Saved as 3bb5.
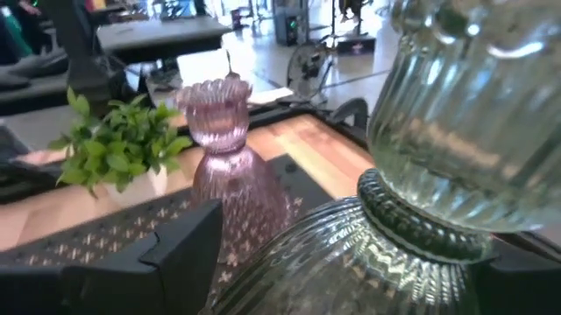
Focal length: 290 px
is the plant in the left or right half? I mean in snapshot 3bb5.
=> left
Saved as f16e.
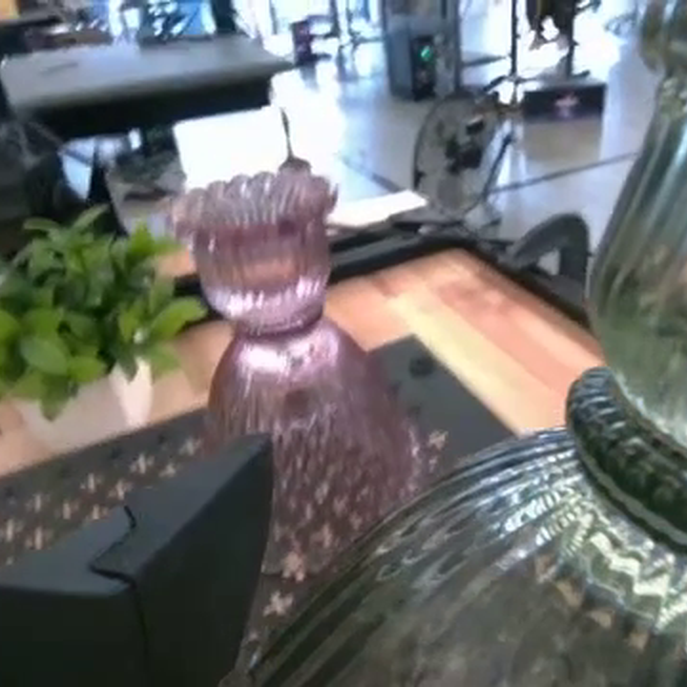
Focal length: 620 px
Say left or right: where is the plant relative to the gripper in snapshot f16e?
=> left
